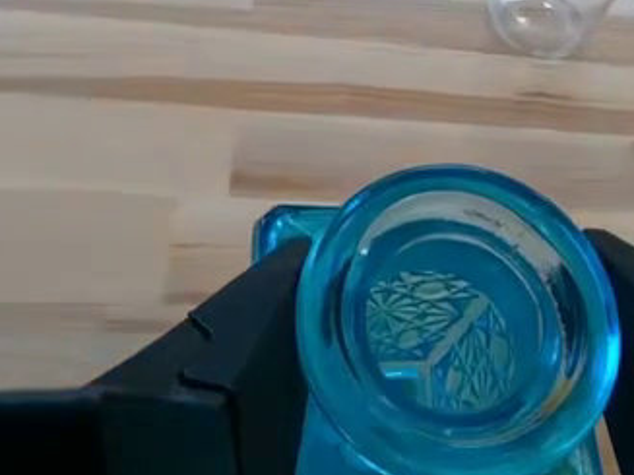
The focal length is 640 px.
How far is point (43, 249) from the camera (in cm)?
24.9
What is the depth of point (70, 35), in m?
0.29
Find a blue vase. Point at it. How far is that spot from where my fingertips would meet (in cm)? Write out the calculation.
Where the fingertips would meet: pixel (444, 264), depth ≈ 10.9 cm
Blue vase: pixel (458, 330), depth ≈ 9.3 cm
Forward = object depth - fingertip depth = 9.3 - 10.9 = -1.6 cm
Right of the fingertips ≈ 0.1 cm
Down from the fingertips ≈ 0.7 cm
Distance = √(forward² + right² + down²) = √((-1.6)² + 0.1² + 0.7²) = 1.7 cm
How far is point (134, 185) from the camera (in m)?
0.27
